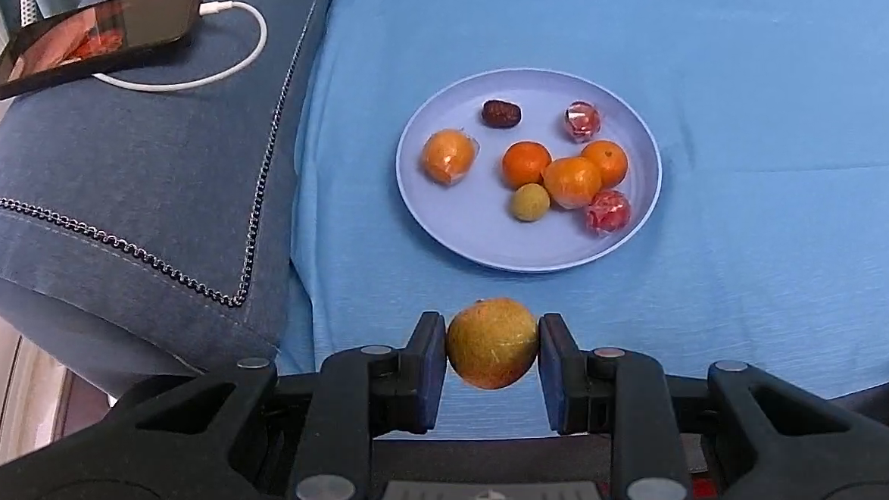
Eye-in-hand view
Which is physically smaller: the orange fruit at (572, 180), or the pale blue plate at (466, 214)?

the orange fruit

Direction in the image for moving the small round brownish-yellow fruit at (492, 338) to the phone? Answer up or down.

up

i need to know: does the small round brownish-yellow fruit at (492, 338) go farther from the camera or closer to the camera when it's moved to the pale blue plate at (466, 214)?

farther

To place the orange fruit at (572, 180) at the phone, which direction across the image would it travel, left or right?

left

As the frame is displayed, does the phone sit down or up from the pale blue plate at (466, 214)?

up

